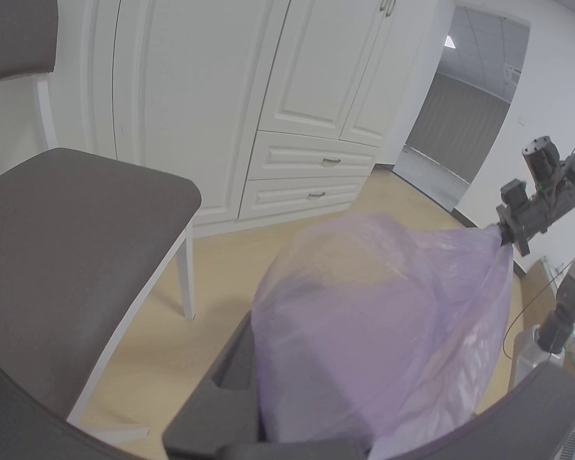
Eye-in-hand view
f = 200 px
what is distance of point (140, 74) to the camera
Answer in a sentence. That's 297 mm.
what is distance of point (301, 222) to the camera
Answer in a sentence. That's 1044 mm.
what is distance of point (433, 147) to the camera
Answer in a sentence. That's 4441 mm.
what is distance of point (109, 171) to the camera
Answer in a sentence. That's 239 mm.
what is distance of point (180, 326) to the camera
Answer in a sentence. That's 497 mm.
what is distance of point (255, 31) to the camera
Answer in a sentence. That's 358 mm.
